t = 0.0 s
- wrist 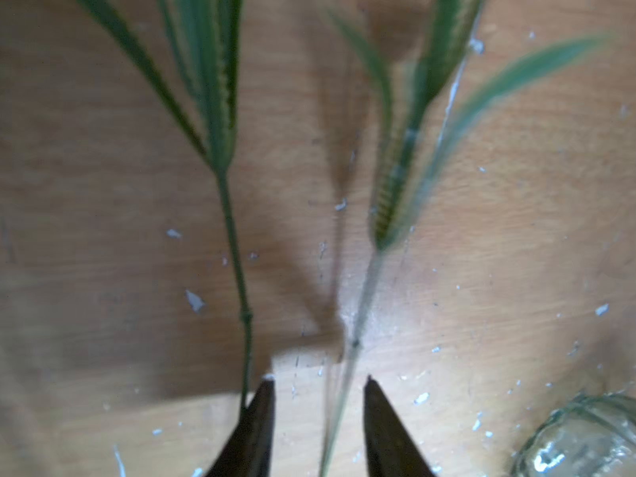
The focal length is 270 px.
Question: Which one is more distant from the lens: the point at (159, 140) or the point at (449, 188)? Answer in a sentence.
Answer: The point at (449, 188) is more distant.

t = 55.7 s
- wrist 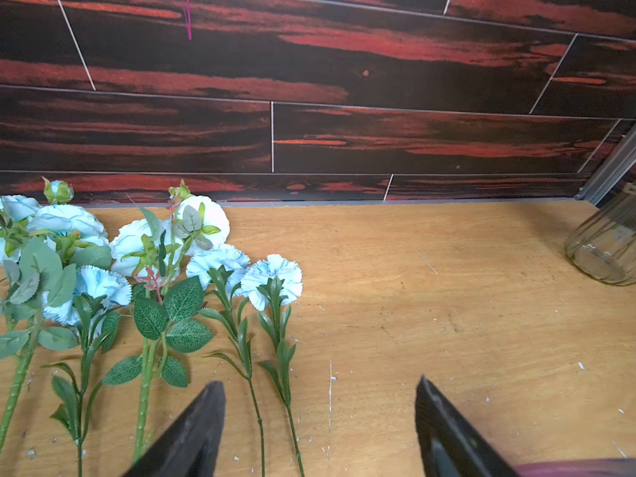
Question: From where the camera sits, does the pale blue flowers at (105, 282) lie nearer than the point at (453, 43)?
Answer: Yep.

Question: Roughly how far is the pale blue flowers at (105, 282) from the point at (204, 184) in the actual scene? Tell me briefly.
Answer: About 0.218 m.

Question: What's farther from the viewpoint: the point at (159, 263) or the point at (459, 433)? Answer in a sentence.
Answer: The point at (159, 263) is farther.

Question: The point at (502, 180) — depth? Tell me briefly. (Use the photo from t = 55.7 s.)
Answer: About 0.560 m from the camera.

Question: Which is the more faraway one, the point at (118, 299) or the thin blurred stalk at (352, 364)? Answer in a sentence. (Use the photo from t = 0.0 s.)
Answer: It's the thin blurred stalk at (352, 364).

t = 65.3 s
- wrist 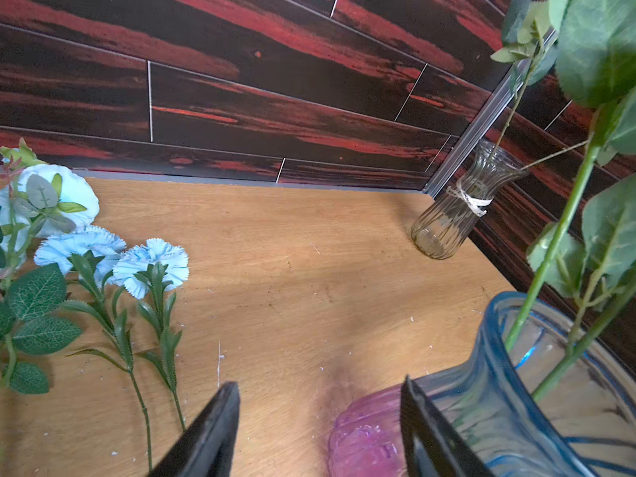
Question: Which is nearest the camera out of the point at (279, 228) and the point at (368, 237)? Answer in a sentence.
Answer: The point at (279, 228) sits closer.

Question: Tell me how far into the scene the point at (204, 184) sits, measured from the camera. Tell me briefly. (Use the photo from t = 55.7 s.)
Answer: Roughly 0.435 m.

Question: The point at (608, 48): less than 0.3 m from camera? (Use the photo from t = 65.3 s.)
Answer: Yep.

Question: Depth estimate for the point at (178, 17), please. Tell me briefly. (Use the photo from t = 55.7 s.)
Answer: Maybe 0.302 m.

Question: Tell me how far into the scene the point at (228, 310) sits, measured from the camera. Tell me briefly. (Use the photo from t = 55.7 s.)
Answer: Around 0.282 m.

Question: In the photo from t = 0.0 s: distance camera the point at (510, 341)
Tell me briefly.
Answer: Around 0.127 m.

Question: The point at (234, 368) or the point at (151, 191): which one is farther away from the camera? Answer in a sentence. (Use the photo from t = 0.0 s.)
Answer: The point at (234, 368) is the farther one.

